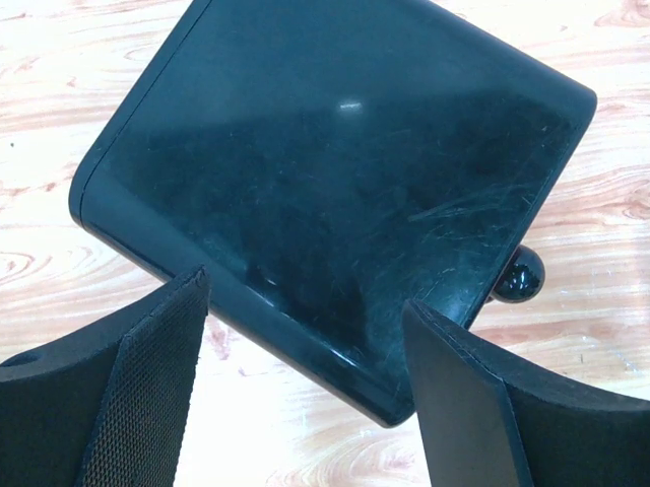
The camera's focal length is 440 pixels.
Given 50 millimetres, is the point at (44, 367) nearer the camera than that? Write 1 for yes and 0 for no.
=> 0
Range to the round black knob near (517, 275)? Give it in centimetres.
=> 21.6 centimetres
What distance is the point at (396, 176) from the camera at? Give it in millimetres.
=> 197 millimetres
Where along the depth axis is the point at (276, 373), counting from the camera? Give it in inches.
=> 14.4 inches
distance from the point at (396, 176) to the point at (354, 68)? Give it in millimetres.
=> 54 millimetres
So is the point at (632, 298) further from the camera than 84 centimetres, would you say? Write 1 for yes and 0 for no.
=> 0
